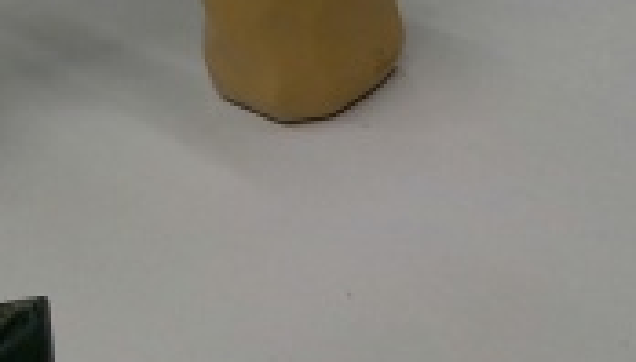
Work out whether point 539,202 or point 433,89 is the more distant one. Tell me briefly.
Farther: point 433,89
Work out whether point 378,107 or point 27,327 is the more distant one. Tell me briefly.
Farther: point 378,107
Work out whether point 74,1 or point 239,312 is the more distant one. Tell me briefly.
Farther: point 74,1
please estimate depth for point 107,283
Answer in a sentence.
The depth is 10.4 inches.
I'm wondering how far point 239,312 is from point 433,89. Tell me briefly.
Around 5.7 inches, point to point.
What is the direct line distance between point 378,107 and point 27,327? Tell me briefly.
Around 10.3 inches, point to point.
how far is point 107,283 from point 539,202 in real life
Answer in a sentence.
It's about 5.8 inches.
